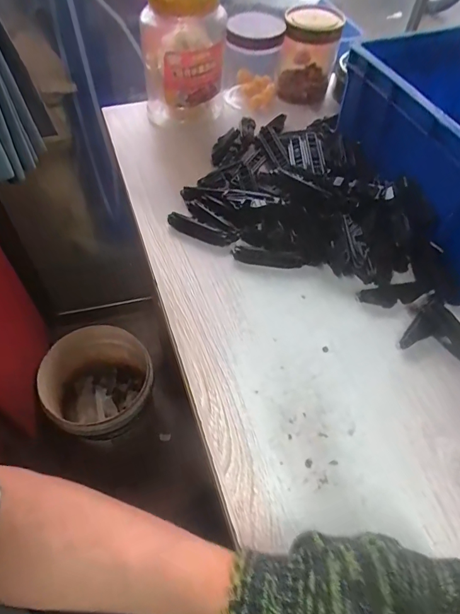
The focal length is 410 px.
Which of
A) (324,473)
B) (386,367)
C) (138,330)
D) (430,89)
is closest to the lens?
(324,473)

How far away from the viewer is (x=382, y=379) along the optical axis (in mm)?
387

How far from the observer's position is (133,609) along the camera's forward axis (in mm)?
262

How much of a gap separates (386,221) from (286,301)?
0.476 feet

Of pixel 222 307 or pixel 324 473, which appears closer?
pixel 324 473

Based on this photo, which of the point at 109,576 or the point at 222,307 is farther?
the point at 222,307

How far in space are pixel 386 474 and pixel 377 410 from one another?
56mm

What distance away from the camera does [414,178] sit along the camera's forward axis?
0.464 metres

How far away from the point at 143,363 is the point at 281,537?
0.856 m

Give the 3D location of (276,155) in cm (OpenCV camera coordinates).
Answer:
(6.0, -19.4, 53.8)

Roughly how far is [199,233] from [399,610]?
0.386 metres

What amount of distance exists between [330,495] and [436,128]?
0.359 metres

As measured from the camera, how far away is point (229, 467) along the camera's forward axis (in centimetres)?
33.1

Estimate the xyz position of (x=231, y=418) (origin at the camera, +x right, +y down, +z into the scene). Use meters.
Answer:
(0.001, 0.099, 0.357)

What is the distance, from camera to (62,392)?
1074mm

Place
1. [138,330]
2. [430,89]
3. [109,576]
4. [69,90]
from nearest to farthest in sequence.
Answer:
[109,576], [430,89], [69,90], [138,330]

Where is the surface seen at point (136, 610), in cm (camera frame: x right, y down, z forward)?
(-6.3, 20.4, 26.2)

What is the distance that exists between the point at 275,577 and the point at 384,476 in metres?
0.144

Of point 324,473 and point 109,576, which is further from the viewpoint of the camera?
point 324,473

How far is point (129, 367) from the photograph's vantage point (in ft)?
3.616

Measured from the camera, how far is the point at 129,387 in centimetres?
112.2

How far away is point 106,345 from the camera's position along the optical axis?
1.047 meters

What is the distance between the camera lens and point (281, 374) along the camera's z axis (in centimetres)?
38.4
